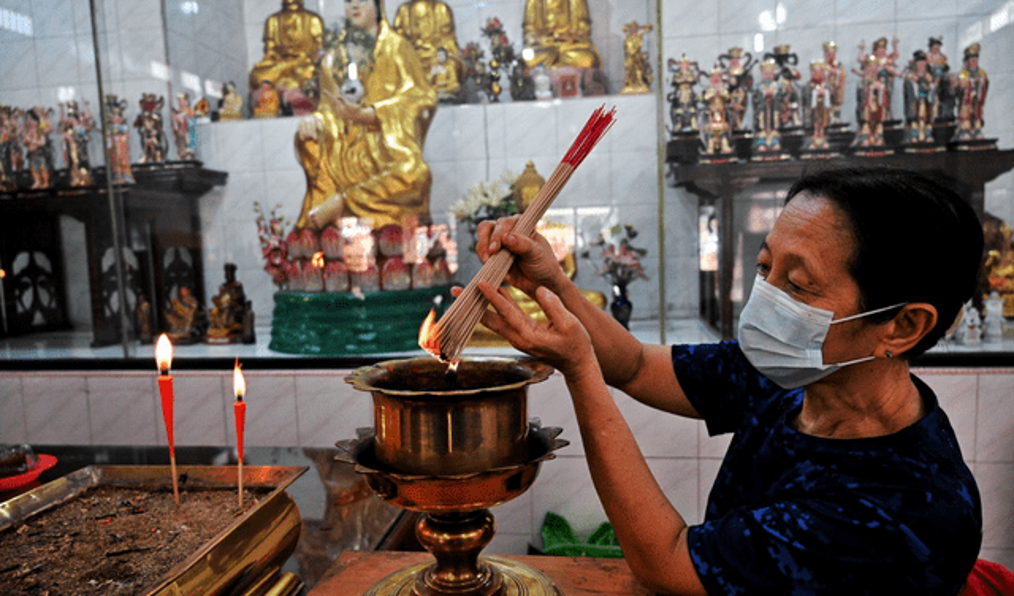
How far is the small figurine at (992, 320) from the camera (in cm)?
261.3
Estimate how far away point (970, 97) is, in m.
2.606
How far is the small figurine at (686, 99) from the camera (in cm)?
285.0
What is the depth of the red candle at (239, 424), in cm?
101.2
